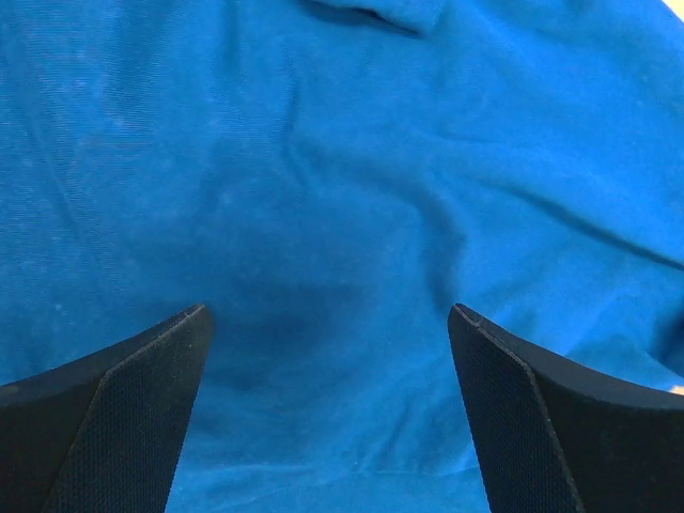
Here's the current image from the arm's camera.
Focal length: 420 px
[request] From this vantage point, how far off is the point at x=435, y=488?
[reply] It's roughly 9 inches from the lens.
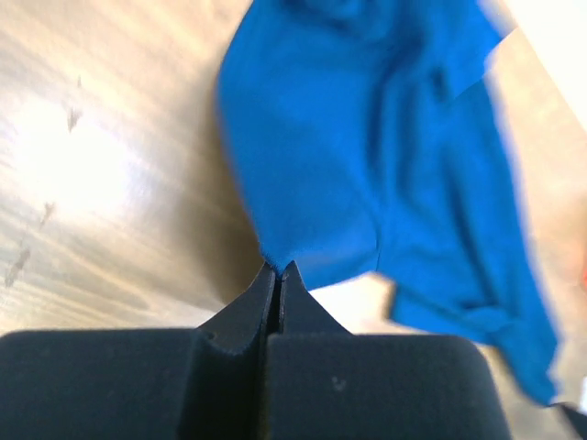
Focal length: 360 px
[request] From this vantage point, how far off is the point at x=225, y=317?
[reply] It's roughly 3 inches from the lens.
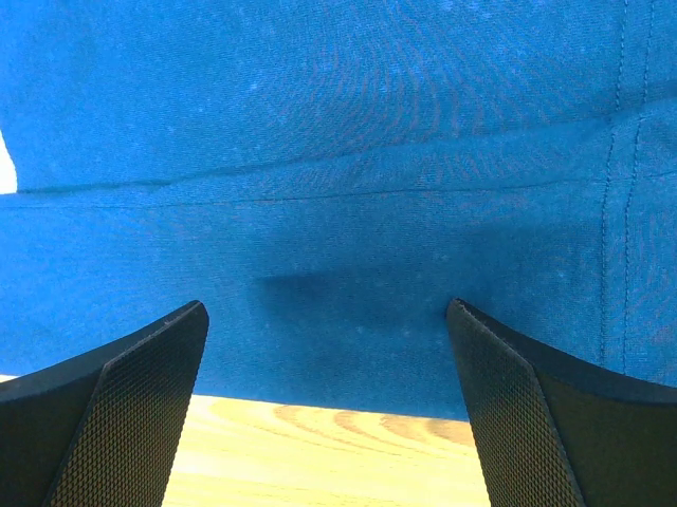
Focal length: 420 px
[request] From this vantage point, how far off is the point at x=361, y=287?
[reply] It's roughly 6 inches from the lens.
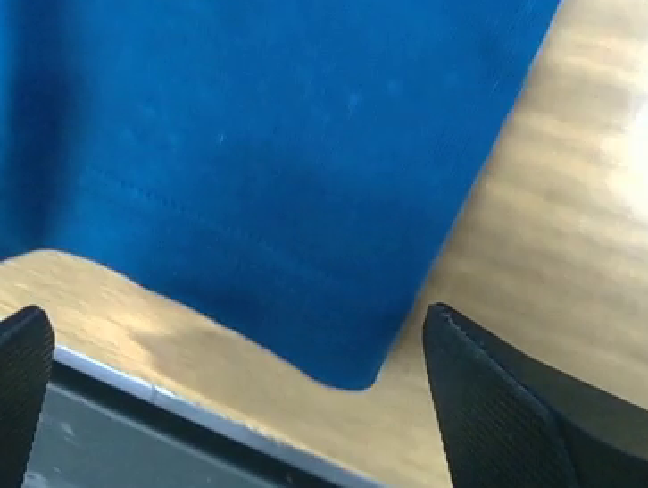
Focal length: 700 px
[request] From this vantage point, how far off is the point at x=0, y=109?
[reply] It's roughly 6 inches from the lens.
